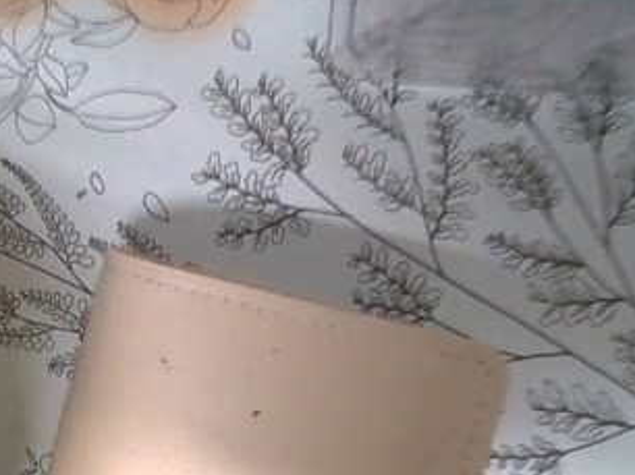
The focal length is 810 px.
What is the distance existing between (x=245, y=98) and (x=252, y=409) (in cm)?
6.2

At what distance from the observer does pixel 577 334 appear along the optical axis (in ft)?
0.515

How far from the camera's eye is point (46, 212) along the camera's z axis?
161 millimetres

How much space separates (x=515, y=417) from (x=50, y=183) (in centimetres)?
10.2

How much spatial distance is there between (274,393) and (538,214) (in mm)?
61

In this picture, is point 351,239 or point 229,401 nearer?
point 229,401

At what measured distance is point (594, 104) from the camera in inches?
6.21

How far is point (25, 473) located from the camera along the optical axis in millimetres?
160

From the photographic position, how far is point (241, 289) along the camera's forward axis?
0.443 ft

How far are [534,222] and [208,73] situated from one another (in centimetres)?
6.8

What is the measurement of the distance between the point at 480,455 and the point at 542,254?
43 millimetres

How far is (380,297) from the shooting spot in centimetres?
15.8

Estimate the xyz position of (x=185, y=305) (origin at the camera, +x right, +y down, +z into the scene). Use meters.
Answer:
(-0.022, 0.012, 0.135)

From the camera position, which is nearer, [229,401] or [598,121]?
[229,401]

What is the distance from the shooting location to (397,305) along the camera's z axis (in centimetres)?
15.8

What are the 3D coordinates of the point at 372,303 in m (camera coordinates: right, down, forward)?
(0.010, 0.013, 0.158)

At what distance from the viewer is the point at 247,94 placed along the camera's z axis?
0.160 metres

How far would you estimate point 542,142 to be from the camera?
15.8 centimetres

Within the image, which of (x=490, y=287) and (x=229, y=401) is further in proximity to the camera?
(x=490, y=287)

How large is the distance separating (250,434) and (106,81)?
3.04 inches

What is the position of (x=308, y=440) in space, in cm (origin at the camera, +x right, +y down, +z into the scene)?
(-0.2, 3.3, 13.2)
